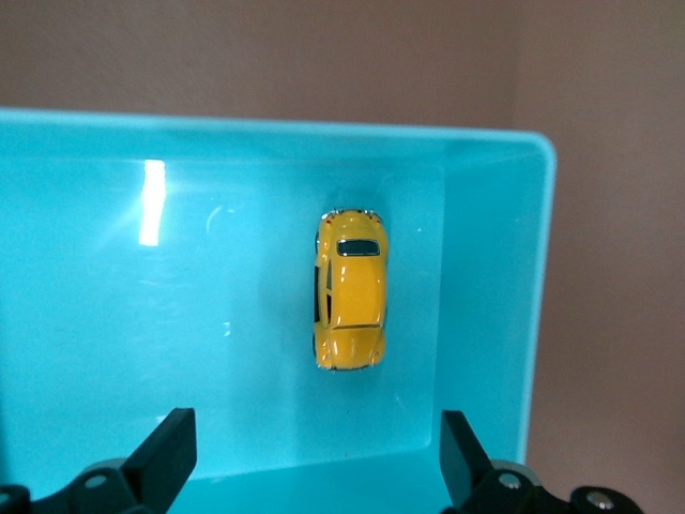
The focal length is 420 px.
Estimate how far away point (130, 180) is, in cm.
23.1
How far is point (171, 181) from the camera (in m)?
0.236
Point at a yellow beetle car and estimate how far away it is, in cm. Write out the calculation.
Location: (350, 293)
Endpoints: (348, 368), (353, 209)
Span in the image = √((353 - 348)² + (368 - 209)²) = 159 px
Actual span ≈ 9.1 cm
Depth = focal length · actual span / span in the image = 420 · 9.1 / 159 = 24.0 cm
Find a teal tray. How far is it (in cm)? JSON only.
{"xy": [141, 311], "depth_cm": 24.8}
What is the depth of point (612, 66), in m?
0.286
